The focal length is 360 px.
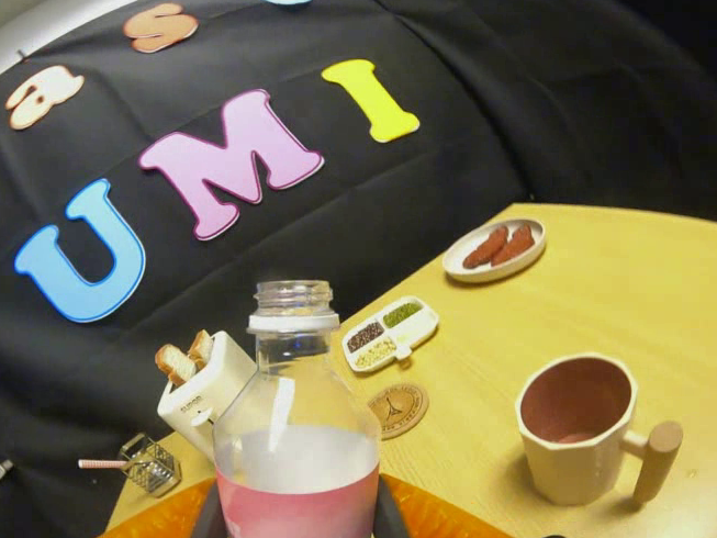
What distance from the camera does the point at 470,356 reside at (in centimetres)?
46.2

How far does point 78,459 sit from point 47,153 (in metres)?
0.908

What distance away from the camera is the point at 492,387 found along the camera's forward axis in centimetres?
38.4

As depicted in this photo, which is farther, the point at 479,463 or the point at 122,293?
the point at 122,293

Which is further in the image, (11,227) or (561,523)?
(11,227)

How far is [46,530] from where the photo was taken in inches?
15.61

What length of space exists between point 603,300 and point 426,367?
0.945ft

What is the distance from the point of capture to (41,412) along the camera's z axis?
21.73 inches

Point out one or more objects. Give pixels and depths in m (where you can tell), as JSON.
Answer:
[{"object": "clear uncapped bottle", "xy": [297, 440]}, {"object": "wooden table", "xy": [647, 298]}, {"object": "white toaster", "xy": [203, 388], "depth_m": 0.397}, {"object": "small wire basket", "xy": [149, 463]}, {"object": "round brown coaster", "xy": [399, 408], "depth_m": 0.408}, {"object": "cream cup", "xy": [578, 427], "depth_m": 0.230}]

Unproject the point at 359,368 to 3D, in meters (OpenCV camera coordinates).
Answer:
(0.004, 0.174, 0.534)

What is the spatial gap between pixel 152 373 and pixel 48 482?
54.5 centimetres

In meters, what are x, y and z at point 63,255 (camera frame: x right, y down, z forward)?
(-0.648, -0.073, 0.611)

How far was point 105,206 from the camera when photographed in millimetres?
652

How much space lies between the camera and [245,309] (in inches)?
30.08

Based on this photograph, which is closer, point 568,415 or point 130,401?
point 568,415

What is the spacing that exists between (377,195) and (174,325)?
59.2 cm

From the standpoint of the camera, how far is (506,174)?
3.494ft

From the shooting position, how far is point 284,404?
100 mm
